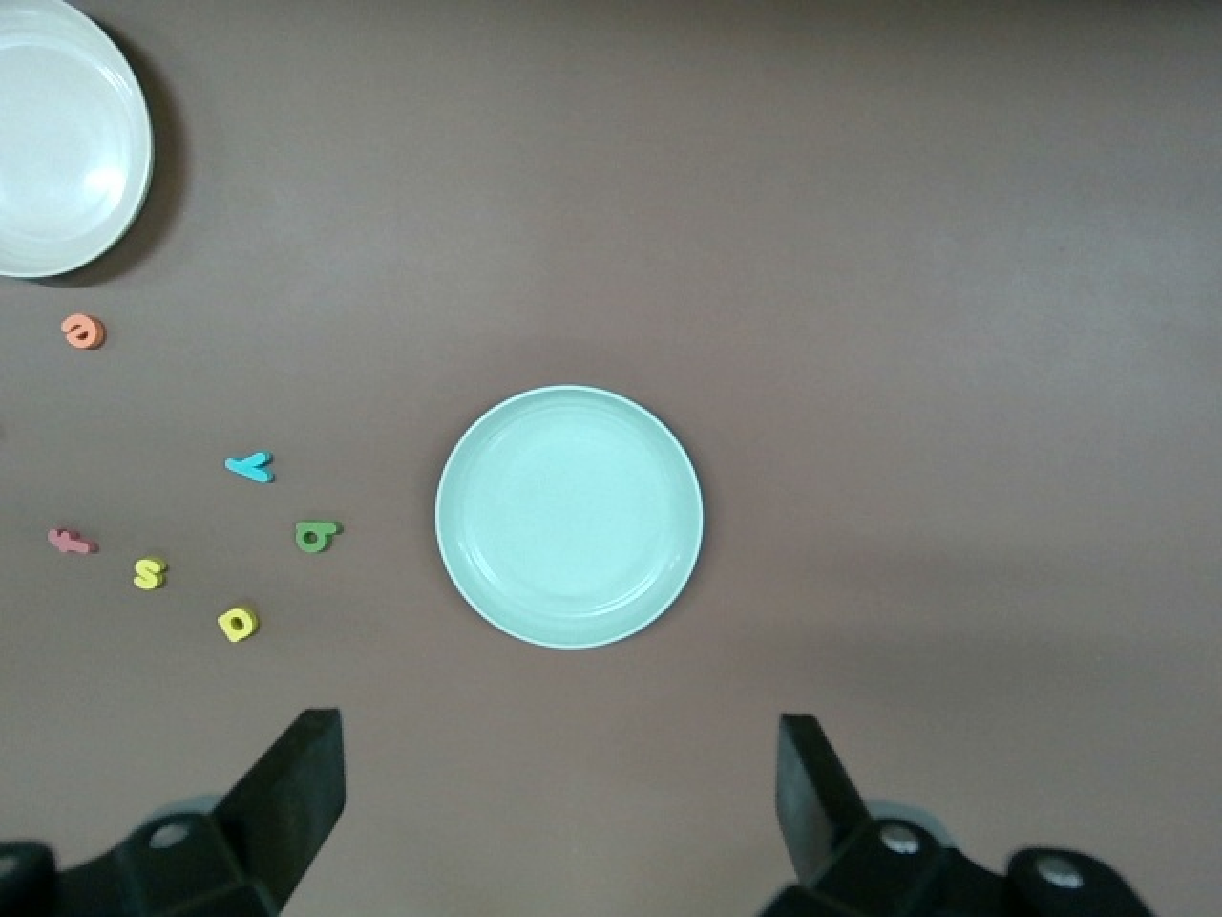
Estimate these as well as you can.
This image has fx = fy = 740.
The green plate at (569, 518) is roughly 7.8 inches across.
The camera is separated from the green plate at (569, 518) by 22.3 inches.
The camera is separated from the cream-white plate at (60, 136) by 21.4 inches.
